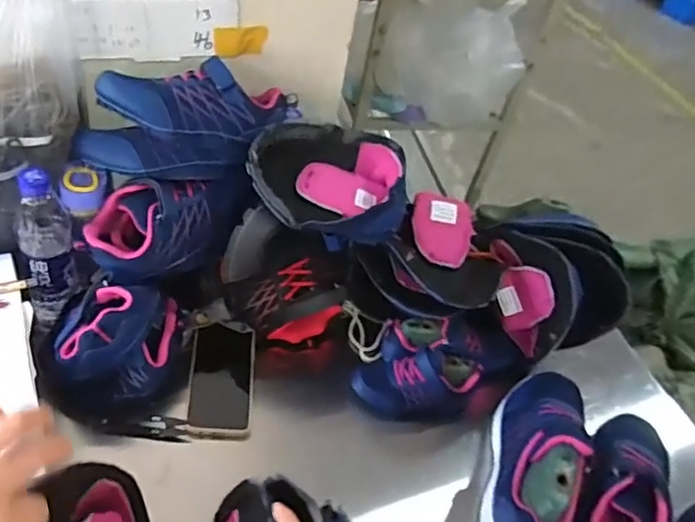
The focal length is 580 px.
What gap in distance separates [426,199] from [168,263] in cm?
32.7

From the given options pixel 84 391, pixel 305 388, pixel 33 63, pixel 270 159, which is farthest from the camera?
pixel 305 388

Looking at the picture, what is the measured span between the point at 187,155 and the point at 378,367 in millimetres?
347

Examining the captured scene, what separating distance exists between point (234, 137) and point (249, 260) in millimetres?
143

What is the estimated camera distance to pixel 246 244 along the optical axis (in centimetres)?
67.3

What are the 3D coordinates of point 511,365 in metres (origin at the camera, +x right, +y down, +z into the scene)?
(0.212, 0.140, 0.807)

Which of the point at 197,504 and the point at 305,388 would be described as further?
the point at 305,388

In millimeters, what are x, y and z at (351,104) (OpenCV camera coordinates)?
(1, -283, 1091)

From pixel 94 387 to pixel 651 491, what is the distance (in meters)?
0.598

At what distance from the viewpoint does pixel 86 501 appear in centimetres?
40.9

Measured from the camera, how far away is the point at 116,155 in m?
0.640

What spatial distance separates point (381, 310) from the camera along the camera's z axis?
77.0 cm

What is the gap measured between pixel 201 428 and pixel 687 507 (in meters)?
0.552

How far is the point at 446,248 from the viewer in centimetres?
73.9

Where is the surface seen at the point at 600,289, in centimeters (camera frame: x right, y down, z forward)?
(28.3, 3.5, 71.9)

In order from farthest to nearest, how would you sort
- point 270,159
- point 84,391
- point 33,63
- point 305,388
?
1. point 305,388
2. point 270,159
3. point 84,391
4. point 33,63

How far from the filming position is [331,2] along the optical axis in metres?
0.700

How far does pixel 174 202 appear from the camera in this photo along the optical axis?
0.644 meters

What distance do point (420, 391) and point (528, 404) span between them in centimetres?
12.7

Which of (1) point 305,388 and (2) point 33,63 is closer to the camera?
(2) point 33,63

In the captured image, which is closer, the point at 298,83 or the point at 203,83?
the point at 203,83

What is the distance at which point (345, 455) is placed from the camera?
0.777 m

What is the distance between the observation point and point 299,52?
731 mm
